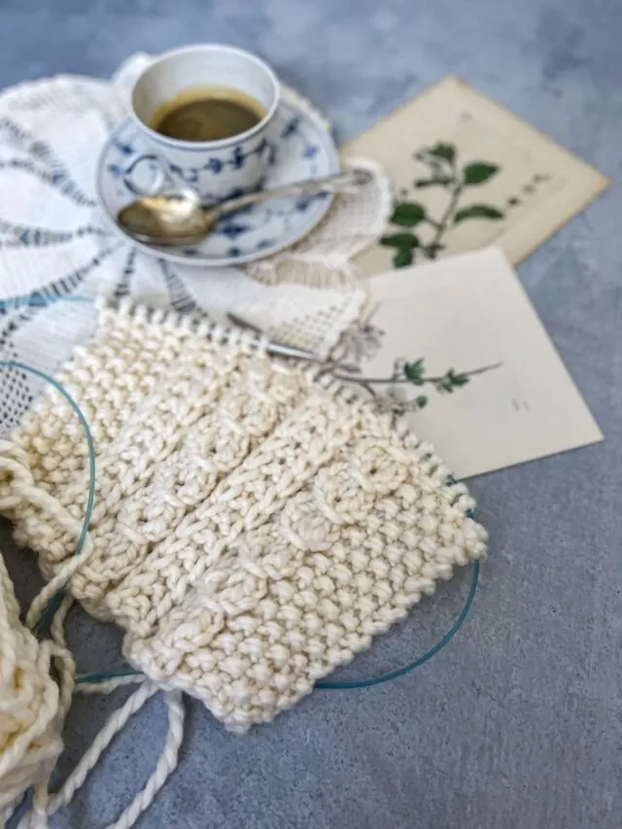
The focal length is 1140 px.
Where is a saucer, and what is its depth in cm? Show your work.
Position in the image: (252, 221)
Endpoints: (102, 207), (337, 170)
Apparent size = sqrt((337 - 102)**2 + (207 - 170)**2) = 238 px
Real size ~ 12.8 cm
Depth = focal length * real size / apparent size = 1140 * 12.8 / 238 = 61.3 cm
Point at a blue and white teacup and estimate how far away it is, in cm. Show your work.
Position in the image: (201, 156)
Endpoints: (180, 188), (228, 46)
Apparent size = sqrt((228 - 180)**2 + (188 - 46)**2) = 150 px
Real size ~ 8.0 cm
Depth = focal length * real size / apparent size = 1140 * 8.0 / 150 = 60.8 cm
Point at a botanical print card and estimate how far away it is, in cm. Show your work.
Position in the image: (466, 364)
Endpoints: (369, 281), (571, 448)
Apparent size = sqrt((571 - 369)**2 + (448 - 281)**2) = 262 px
Real size ~ 13.1 cm
Depth = focal length * real size / apparent size = 1140 * 13.1 / 262 = 57.0 cm
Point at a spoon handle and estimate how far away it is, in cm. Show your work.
Position in the image: (295, 190)
Endpoints: (206, 210), (369, 173)
Apparent size = sqrt((369 - 206)**2 + (210 - 173)**2) = 167 px
Real size ~ 9.0 cm
Depth = focal length * real size / apparent size = 1140 * 9.0 / 167 = 61.4 cm
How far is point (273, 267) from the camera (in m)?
0.60
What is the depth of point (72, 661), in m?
0.49
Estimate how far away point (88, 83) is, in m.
0.66
